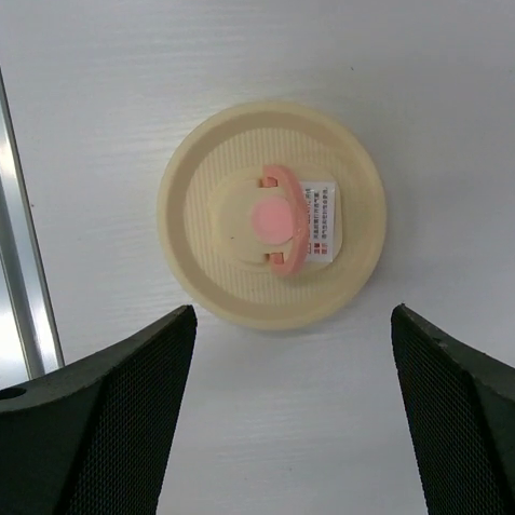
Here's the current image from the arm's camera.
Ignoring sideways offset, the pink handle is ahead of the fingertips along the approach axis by 8.5 centimetres.
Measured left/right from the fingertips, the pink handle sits 0.8 centimetres left.
